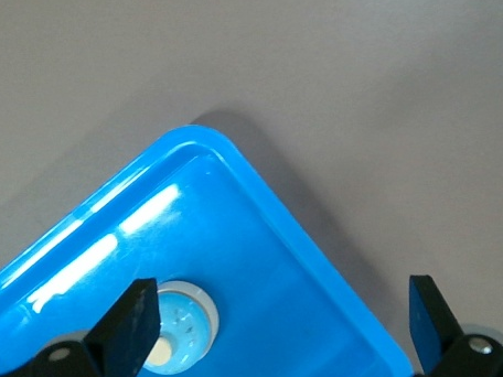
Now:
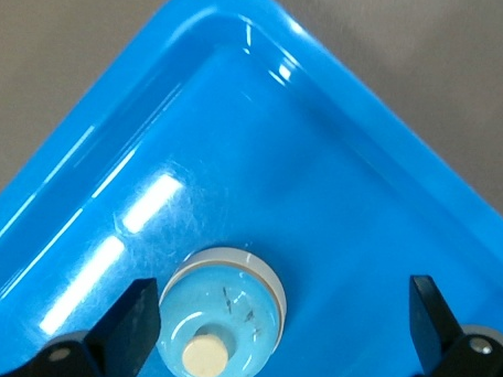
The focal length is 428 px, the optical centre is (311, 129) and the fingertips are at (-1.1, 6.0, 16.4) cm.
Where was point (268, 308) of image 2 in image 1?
[203, 326]
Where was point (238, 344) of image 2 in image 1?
[179, 347]
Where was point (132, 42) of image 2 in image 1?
[140, 154]
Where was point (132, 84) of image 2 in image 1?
[136, 178]
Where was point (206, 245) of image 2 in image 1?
[171, 278]
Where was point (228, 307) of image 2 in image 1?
[176, 322]
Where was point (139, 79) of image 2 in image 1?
[141, 176]
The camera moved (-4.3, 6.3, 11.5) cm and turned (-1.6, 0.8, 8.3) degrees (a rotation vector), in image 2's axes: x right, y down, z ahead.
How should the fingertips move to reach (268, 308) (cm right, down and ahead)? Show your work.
Same point in image 1: (203, 326)
Lens distortion: small
Without the rotation = (203, 326) rotated by (1.6, -0.8, -8.3) degrees = (227, 326)
Disparity in x = 227 - 268 = -41 px
Pixels from centre = 227 - 311 = -84 px
Depth = (focal length * move right - pixels from centre * move ahead) / disparity = (428 * (-4.3) - (-84) * 11.5) / (-41) = (-1840.4 - (-966)) / (-41) = -874.4 / (-41) = 21.3 cm
Right of the camera = (x - centre x) * depth / focal length = (268 - 311) * 21.3 / 428 = -2.1 cm
Down from the camera = (y - centre y) * depth / focal length = (308 - 129) * 21.3 / 428 = 8.9 cm
From the fingertips = (right, down, depth) - fingertips = (-2.1, 8.9, 21.3) - (-1.1, 6.0, 16.4) = (-1.0, 2.9, 4.9) cm
If I closed now, would that point be between the fingertips? no
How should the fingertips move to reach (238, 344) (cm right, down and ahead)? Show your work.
Same point in image 1: (179, 347)
Lens distortion: small
Without the rotation = (179, 347) rotated by (1.6, -0.8, -8.3) degrees = (206, 350)
Disparity in x = 206 - 238 = -32 px
Pixels from centre = 206 - 311 = -105 px
Depth = (focal length * move right - pixels from centre * move ahead) / disparity = (428 * (-4.3) - (-105) * 11.5) / (-32) = (-1840.4 - (-1207.5)) / (-32) = -632.9 / (-32) = 19.8 cm
Right of the camera = (x - centre x) * depth / focal length = (238 - 311) * 19.8 / 428 = -3.4 cm
Down from the camera = (y - centre y) * depth / focal length = (344 - 129) * 19.8 / 428 = 9.9 cm
From the fingertips = (right, down, depth) - fingertips = (-3.4, 9.9, 19.8) - (-1.1, 6.0, 16.4) = (-2.3, 3.9, 3.4) cm
If I closed now, would that point be between the fingertips? no
